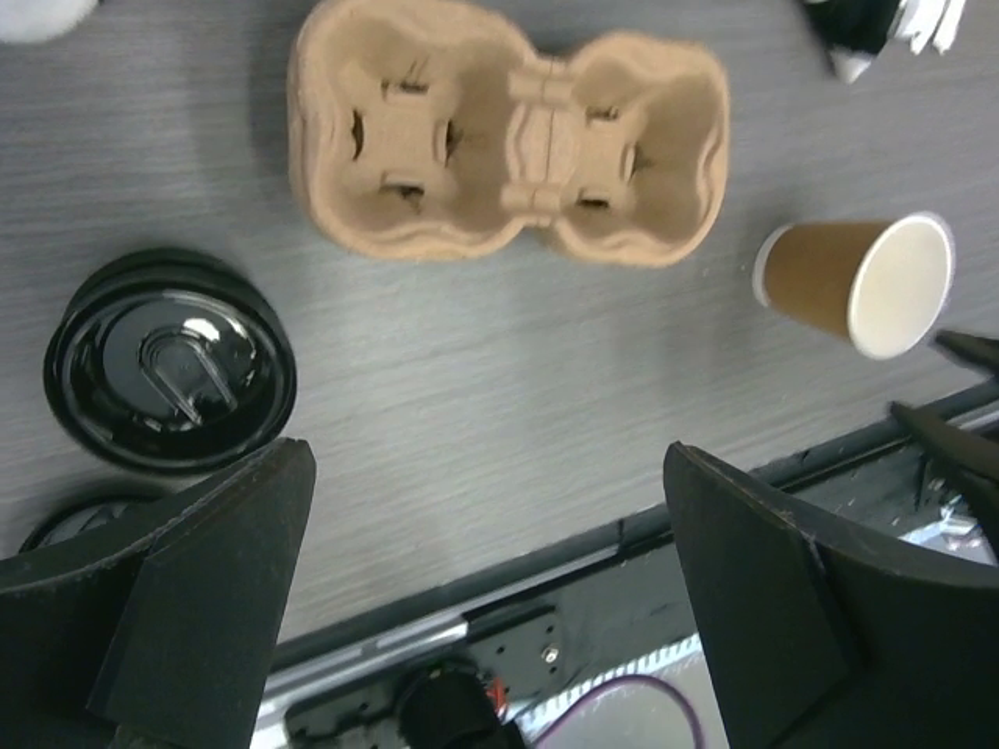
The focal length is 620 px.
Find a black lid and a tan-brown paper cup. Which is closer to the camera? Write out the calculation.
Black lid: pixel (172, 362), depth: about 25.1 cm
Tan-brown paper cup: pixel (868, 284), depth: about 35.8 cm
Depths: 25.1 < 35.8
Answer: black lid
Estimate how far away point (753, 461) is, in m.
0.502
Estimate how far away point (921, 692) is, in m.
0.063
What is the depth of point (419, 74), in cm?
26.9
